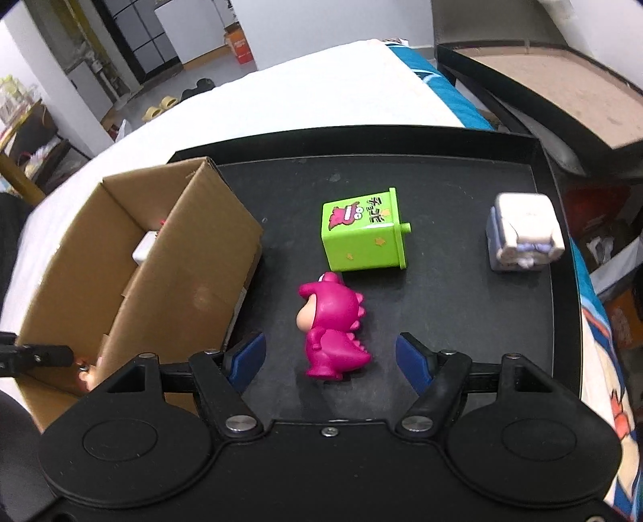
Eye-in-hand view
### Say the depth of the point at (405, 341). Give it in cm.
The camera is 11.9 centimetres from the point at (405, 341).

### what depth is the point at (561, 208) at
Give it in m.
Close to 0.166 metres.

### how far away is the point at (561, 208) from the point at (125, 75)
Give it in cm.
Just about 364.3 centimetres.

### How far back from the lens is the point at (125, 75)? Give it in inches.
Somewhere near 84.1 inches.

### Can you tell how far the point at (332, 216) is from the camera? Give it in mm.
That's 192 millimetres.

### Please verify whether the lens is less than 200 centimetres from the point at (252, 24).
Yes

